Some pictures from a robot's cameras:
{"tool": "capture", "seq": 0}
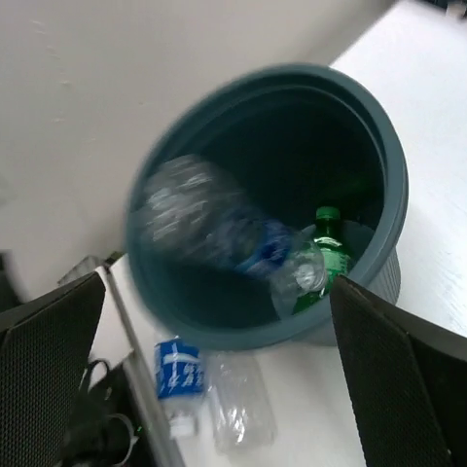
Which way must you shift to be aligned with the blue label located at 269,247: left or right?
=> right
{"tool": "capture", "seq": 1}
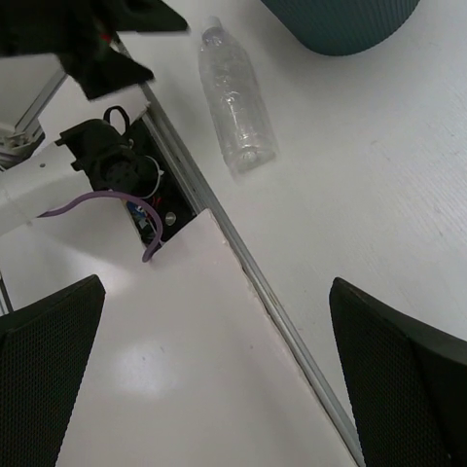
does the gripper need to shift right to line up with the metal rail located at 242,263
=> Yes.
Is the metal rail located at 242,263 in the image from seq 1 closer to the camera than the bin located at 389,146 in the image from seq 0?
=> No.
